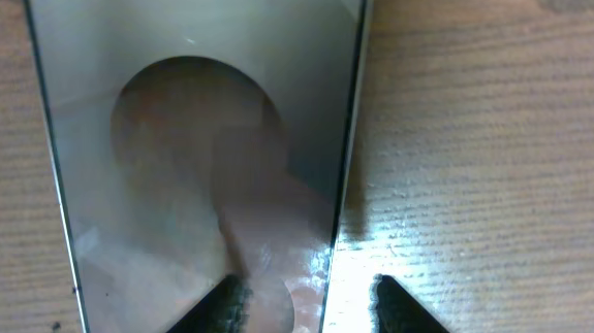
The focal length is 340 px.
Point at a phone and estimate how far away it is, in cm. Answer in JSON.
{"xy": [200, 78], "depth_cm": 8.9}
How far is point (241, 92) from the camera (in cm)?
9.1
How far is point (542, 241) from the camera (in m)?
0.114
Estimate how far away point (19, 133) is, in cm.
9.3
